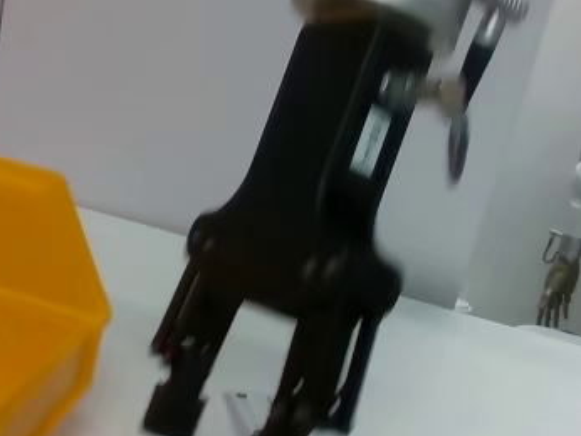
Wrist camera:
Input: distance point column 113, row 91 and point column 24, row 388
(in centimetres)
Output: Best guess: 43.1 cm.
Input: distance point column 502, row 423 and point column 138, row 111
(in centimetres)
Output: Best guess: 36.6 cm.
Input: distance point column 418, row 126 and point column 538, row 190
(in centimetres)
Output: Best guess: 174.5 cm.
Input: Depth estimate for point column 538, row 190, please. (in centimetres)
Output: Looks like 245.1 cm.
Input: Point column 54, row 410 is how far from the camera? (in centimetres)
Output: 43.7 cm.
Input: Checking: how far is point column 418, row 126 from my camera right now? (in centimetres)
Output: 77.5 cm.
